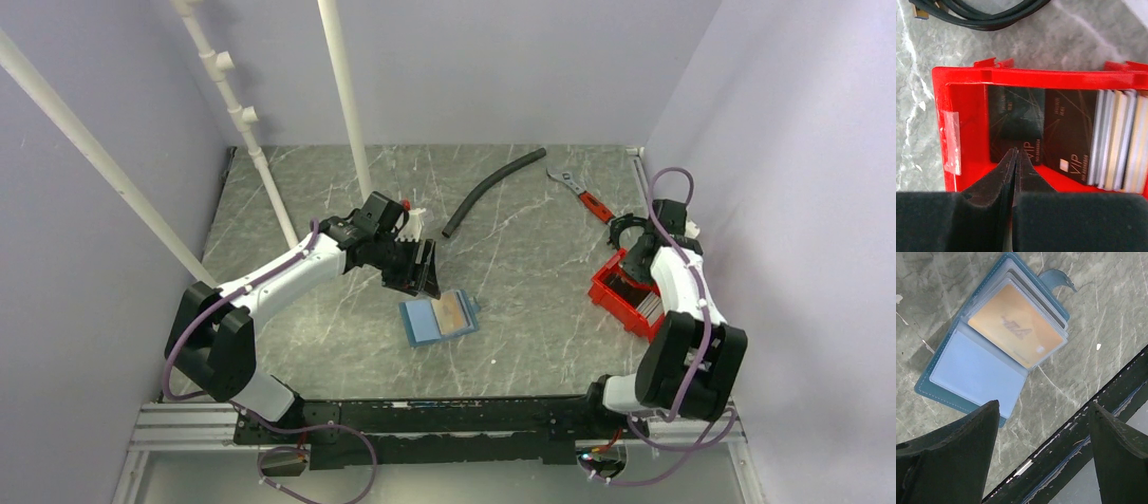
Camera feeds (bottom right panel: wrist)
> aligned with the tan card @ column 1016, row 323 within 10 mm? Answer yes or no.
No
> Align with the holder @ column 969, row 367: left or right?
left
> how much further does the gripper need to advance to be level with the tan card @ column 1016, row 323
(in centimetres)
10.0
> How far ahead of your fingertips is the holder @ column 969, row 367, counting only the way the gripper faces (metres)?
0.061
